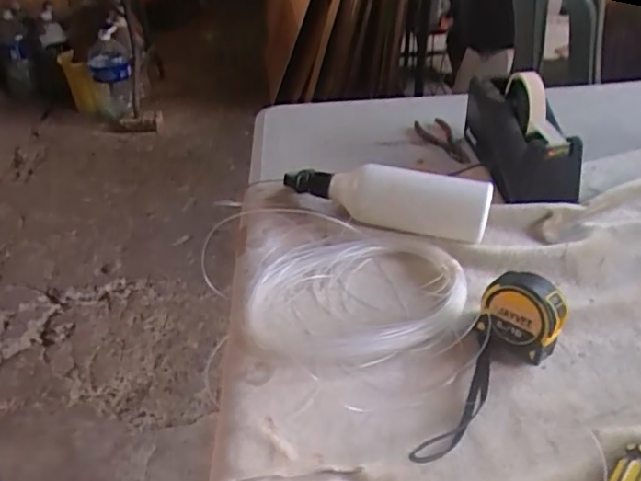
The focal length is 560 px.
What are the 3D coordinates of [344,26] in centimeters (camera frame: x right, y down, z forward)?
(9.6, -85.7, 225.0)

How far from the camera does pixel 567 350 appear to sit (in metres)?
0.50

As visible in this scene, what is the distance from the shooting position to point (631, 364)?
48.6 centimetres

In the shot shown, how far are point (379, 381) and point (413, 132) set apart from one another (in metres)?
0.44

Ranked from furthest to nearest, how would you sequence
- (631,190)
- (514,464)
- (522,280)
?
(631,190)
(522,280)
(514,464)

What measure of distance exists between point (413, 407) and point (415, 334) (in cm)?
7.2

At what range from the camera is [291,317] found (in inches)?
20.95

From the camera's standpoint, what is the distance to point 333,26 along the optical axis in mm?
2238

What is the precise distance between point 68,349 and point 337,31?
5.095 feet

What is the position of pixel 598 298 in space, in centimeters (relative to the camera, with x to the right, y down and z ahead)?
(26.4, 5.5, 54.2)

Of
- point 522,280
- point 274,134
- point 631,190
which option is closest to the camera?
point 522,280

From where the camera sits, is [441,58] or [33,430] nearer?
[33,430]

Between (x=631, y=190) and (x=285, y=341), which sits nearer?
(x=285, y=341)

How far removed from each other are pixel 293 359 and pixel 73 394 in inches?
44.68

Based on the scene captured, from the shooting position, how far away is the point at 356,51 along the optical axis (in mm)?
2407

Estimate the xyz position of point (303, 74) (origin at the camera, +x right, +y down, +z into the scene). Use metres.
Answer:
(-0.084, -0.796, 2.689)

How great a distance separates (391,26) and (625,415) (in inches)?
83.79

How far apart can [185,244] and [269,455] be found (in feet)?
4.79

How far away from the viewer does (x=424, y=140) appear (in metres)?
0.80

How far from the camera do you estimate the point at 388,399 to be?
0.46 metres

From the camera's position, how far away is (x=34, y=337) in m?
1.60

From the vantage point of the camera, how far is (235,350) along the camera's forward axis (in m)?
0.51

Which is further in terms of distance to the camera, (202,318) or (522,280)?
(202,318)
